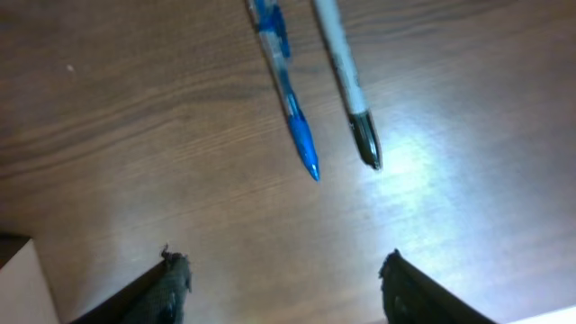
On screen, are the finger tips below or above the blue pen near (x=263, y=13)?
below
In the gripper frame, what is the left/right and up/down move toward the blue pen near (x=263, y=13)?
1.4cm left, 7.9cm up
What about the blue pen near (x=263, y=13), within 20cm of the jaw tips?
yes
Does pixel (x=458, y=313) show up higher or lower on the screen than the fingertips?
lower
